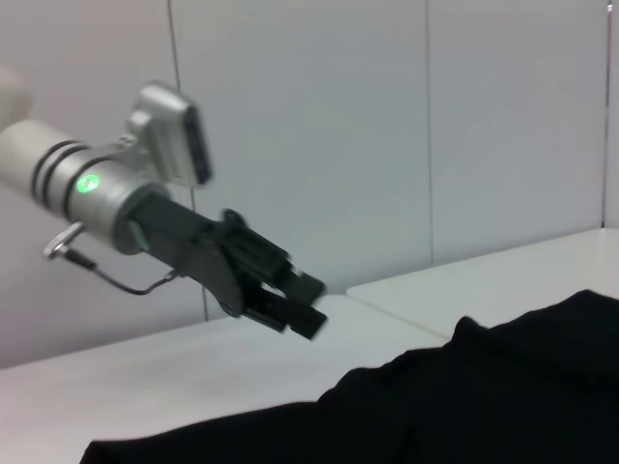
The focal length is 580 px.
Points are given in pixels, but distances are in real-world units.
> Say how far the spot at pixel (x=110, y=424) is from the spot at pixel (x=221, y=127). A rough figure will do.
409 mm
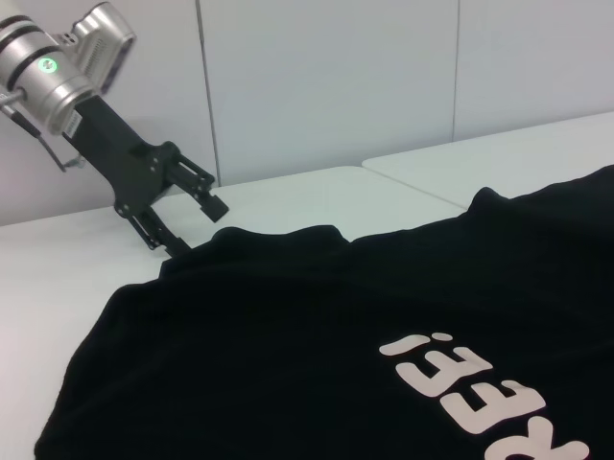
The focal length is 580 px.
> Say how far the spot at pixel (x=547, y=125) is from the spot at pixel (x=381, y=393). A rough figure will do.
801 mm
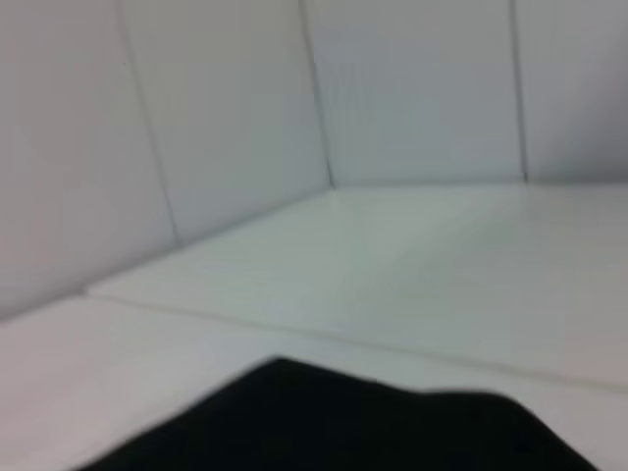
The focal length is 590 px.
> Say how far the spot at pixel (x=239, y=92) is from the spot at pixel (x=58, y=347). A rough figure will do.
468 mm
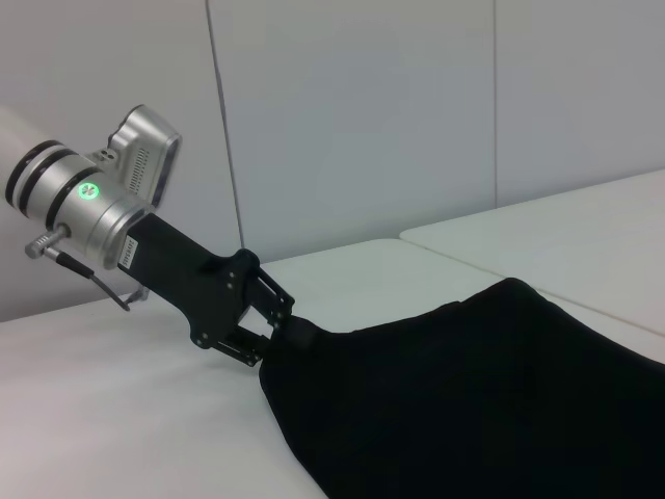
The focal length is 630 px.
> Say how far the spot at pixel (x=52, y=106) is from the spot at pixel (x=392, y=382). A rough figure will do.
474 mm
